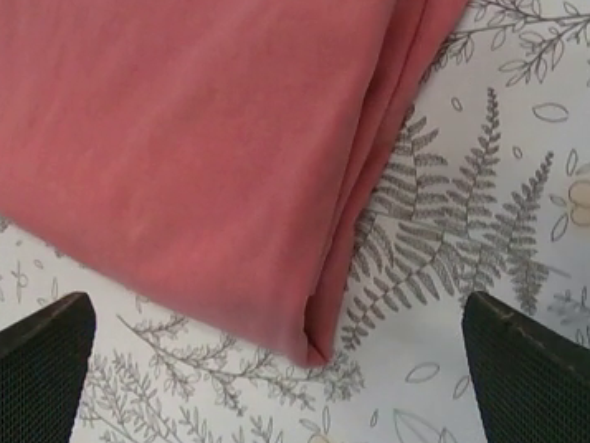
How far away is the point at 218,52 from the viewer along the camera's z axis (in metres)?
0.214

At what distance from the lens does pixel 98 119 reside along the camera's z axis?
244 mm

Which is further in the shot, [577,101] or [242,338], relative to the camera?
[242,338]

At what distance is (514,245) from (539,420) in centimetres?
10.3

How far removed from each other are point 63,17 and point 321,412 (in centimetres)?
18.8

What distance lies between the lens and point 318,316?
0.225 meters

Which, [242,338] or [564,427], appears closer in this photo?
[564,427]

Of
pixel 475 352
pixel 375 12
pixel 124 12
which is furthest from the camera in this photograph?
pixel 124 12

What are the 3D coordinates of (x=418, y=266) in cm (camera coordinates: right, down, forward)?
(4.1, 1.5, 21.8)

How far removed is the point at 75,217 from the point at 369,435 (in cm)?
13.5

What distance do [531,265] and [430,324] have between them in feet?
0.124

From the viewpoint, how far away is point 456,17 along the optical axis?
8.29 inches

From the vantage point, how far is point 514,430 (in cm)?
11.7

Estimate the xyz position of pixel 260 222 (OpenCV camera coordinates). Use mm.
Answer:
(-11, 0, 202)

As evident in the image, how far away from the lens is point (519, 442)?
114 millimetres

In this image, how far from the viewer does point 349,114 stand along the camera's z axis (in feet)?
0.632

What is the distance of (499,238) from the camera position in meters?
0.204

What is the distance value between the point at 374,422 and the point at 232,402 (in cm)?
6.1

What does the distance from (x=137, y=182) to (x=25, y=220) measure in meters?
0.069

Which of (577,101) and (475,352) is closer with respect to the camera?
(475,352)

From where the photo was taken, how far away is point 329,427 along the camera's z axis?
0.760 ft

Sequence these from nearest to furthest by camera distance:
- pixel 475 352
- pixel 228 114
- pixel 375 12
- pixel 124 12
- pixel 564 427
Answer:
pixel 564 427, pixel 475 352, pixel 375 12, pixel 228 114, pixel 124 12

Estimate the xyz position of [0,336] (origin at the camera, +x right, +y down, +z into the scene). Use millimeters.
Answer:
(-52, 20, 113)
